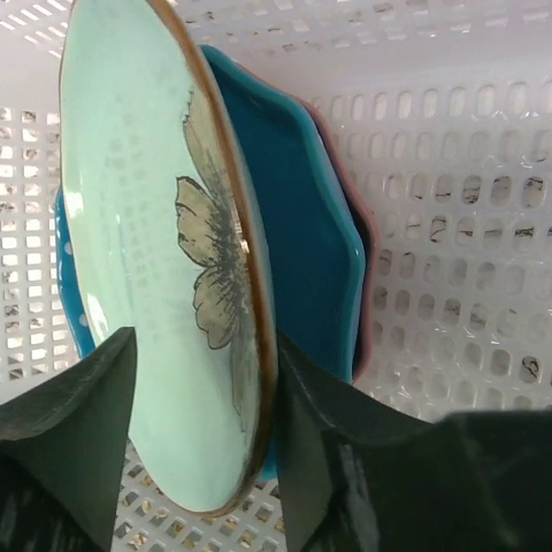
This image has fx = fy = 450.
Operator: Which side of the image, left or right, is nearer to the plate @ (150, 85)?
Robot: left
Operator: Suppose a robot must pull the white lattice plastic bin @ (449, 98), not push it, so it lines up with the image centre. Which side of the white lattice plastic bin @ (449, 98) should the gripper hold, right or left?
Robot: left
